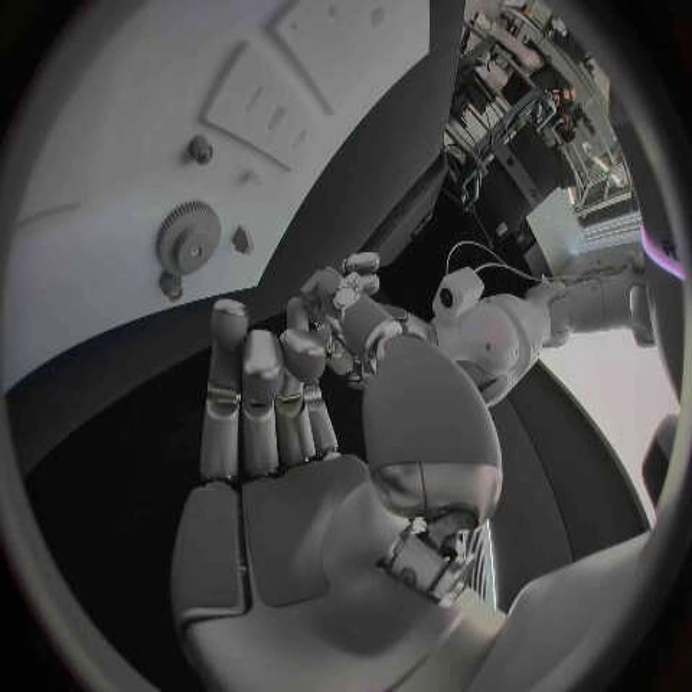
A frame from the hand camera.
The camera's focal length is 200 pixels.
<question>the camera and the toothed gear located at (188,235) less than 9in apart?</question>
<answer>yes</answer>
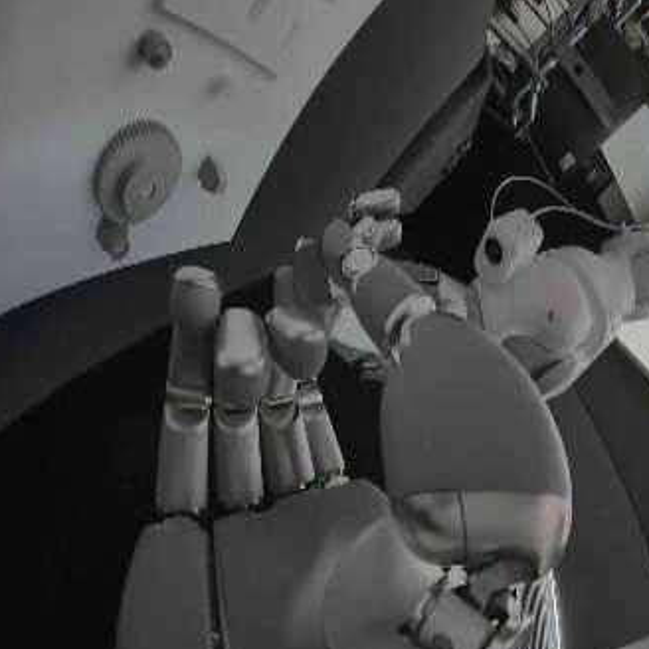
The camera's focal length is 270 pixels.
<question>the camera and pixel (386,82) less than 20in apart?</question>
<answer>yes</answer>
